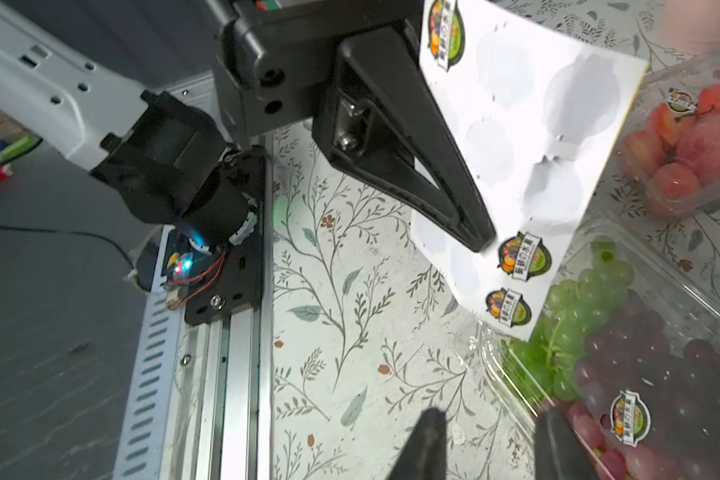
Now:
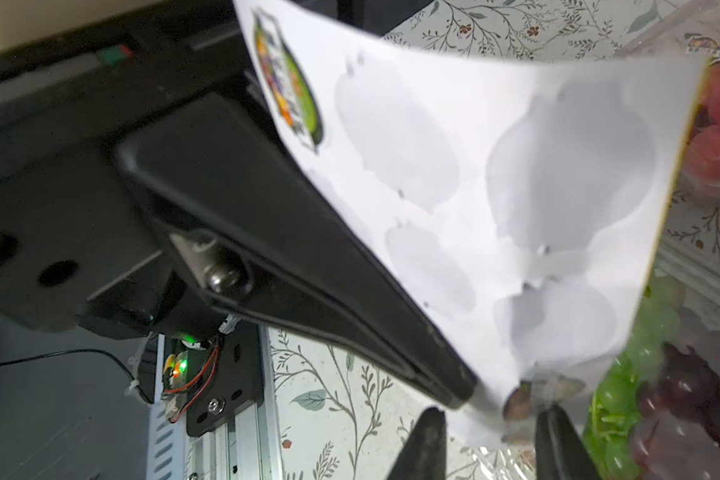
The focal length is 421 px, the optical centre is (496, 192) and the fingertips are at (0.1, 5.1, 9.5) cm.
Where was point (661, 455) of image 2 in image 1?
[597, 377]
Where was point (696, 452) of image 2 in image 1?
[623, 375]
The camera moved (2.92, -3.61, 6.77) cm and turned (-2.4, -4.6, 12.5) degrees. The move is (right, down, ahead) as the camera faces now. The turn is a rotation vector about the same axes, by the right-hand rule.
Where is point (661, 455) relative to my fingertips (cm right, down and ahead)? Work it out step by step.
Match in image 1: (597, 377)
Lens distortion: small
With the camera's turn undone = (597, 377) rotated by (2.4, 4.6, -12.5) degrees = (668, 331)
Parallax in y = 331 - 455 = -124 px
Pixels from centre = 331 - 192 = 139 px
Depth = (focal length * move down - pixels from centre * move ahead) / parallax = (421 * (-3.61) - 139 * 6.77) / (-124) = (-1519.81 - 941.03) / (-124) = -2460.84 / (-124) = 19.8 cm
Right of the camera ≈ 7.8 cm
Down from the camera ≈ 11.6 cm
From the fingertips = (right, down, depth) - fingertips = (7.8, 11.6, 19.8) - (0.1, 5.1, 9.5) = (7.7, 6.5, 10.3) cm
Between the fingers? no
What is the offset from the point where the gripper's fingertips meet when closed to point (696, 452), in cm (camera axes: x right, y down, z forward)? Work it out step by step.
Match in image 1: (623, 375)
Lens distortion: small
With the camera's turn undone = (623, 375) rotated by (2.4, 4.6, -12.5) degrees = (694, 324)
Parallax in y = 324 - 452 = -128 px
Pixels from centre = 324 - 192 = 132 px
Depth = (focal length * move down - pixels from centre * move ahead) / parallax = (421 * (-3.61) - 132 * 6.77) / (-128) = (-1519.81 - 893.64) / (-128) = -2413.45 / (-128) = 18.9 cm
Right of the camera ≈ 9.0 cm
Down from the camera ≈ 11.0 cm
From the fingertips = (right, down, depth) - fingertips = (9.0, 11.0, 18.9) - (0.1, 5.1, 9.5) = (8.9, 5.9, 9.4) cm
Between the fingers? no
